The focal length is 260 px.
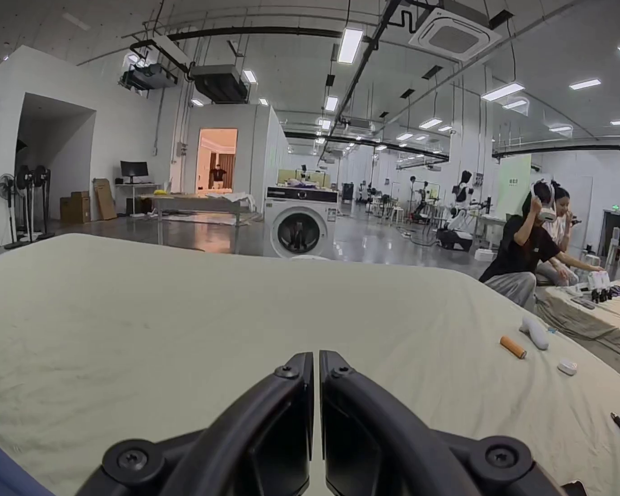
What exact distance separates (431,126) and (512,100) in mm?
3359

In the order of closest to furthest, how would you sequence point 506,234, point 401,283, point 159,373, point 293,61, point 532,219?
point 159,373 < point 401,283 < point 532,219 < point 506,234 < point 293,61

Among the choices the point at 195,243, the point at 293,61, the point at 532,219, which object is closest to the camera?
the point at 532,219

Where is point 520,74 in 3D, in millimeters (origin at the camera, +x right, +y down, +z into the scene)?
(6089, -5069, 4575)

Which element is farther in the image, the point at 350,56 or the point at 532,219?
the point at 350,56

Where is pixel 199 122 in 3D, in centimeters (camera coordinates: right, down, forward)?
(-309.5, -342.3, 613.7)

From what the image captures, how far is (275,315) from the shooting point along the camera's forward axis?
0.548 metres

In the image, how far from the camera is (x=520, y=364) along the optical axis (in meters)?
0.366

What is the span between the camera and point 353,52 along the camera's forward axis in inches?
142.22

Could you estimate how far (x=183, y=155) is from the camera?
20.447 feet

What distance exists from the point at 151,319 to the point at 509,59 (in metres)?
8.544

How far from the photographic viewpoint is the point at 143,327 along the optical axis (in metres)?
0.423

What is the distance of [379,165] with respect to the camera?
7663 mm

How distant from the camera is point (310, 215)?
2.043 meters

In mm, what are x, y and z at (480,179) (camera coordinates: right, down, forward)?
(4693, -1872, 5872)

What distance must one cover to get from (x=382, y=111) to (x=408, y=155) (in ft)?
6.632

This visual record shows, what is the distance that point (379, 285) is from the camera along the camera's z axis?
772 millimetres

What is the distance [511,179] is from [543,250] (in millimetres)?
3976

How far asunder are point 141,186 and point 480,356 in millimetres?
6561

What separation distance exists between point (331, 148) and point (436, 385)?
26.697 ft

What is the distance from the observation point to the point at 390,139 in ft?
26.166

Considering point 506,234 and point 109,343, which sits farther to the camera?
point 506,234

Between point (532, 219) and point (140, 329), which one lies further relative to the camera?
point (532, 219)
